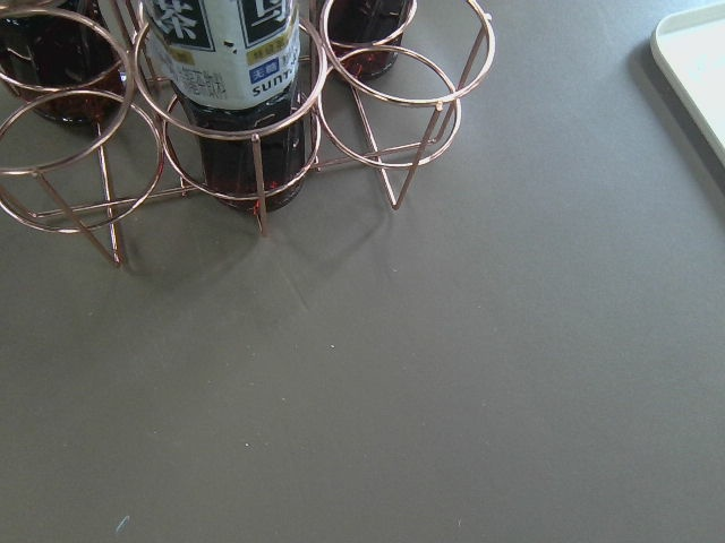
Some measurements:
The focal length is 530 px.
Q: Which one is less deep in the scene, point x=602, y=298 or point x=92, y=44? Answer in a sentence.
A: From the camera's viewpoint, the closer of point x=602, y=298 and point x=92, y=44 is point x=92, y=44.
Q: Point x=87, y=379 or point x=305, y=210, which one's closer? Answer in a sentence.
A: Between point x=305, y=210 and point x=87, y=379, the one closer to the camera is point x=87, y=379.
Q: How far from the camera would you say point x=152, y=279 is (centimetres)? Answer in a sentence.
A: Measured from the camera, point x=152, y=279 is 31.9 cm away.
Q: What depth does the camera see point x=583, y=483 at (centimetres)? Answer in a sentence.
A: The z-distance from the camera to point x=583, y=483 is 31.6 cm.
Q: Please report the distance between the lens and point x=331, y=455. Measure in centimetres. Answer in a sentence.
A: From where the picture was taken, point x=331, y=455 is about 30.1 cm away.
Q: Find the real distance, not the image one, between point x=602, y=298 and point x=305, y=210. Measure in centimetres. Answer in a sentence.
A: A string stretched from point x=602, y=298 to point x=305, y=210 would measure 20.9 cm.
